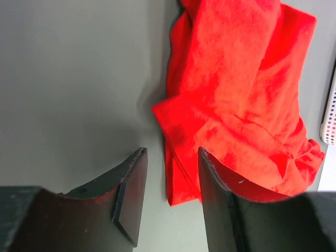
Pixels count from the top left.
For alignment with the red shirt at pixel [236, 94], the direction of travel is right.
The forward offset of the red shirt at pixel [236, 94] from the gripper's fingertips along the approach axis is 5.4 centimetres.
